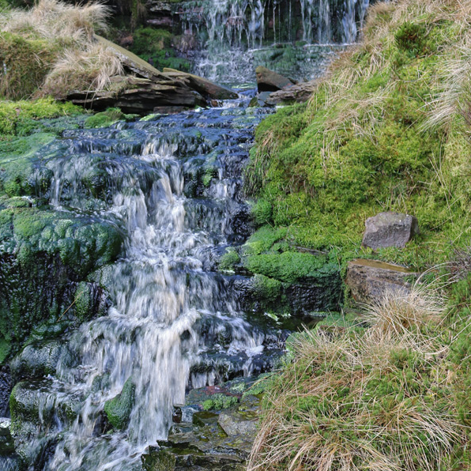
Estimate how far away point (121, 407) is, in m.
3.523
